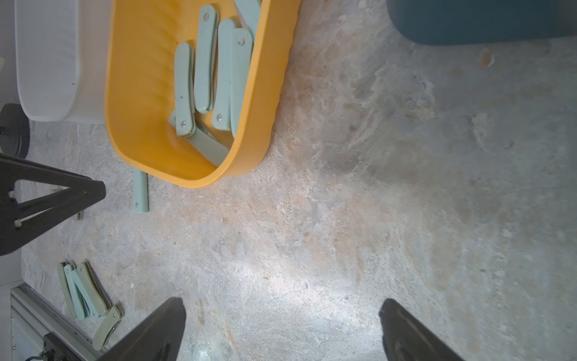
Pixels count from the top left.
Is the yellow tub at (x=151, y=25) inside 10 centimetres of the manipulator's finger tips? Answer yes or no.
no

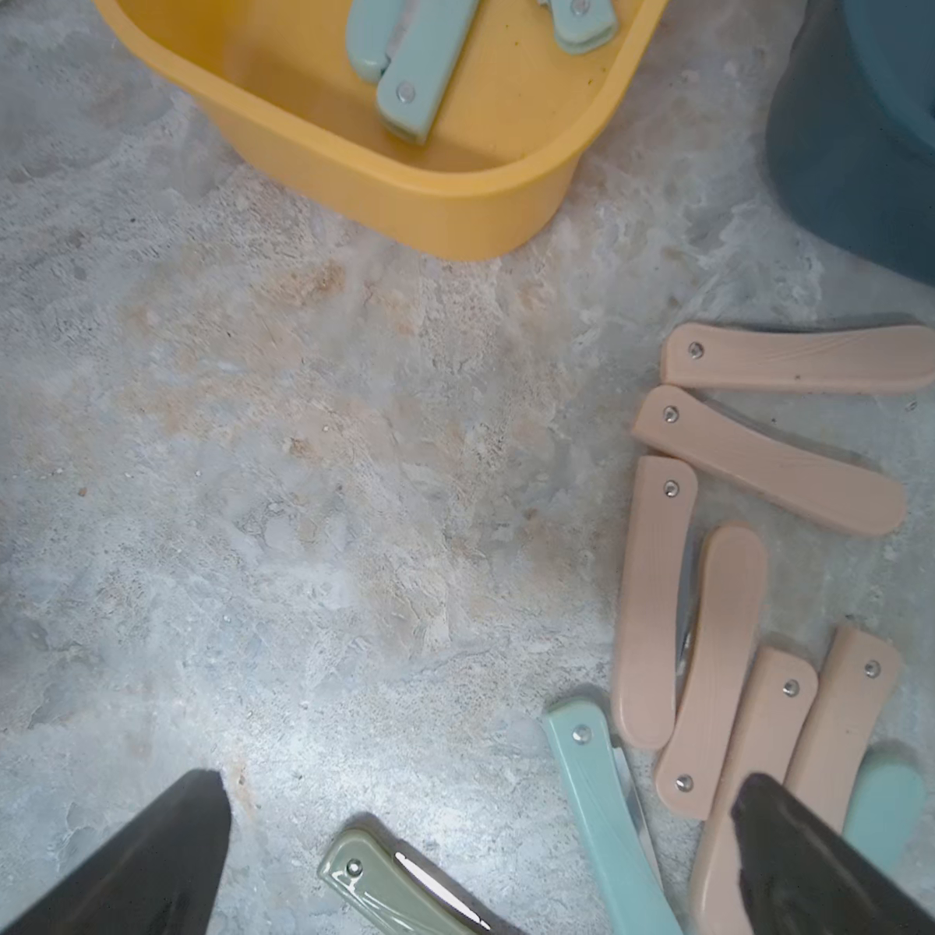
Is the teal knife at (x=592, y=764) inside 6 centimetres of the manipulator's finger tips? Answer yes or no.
no

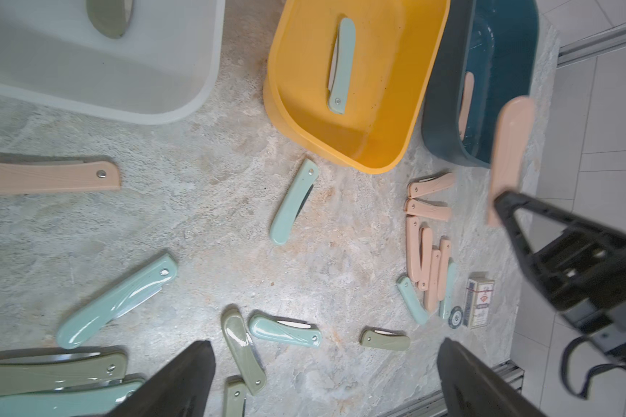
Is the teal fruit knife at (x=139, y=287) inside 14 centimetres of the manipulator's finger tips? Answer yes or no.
no

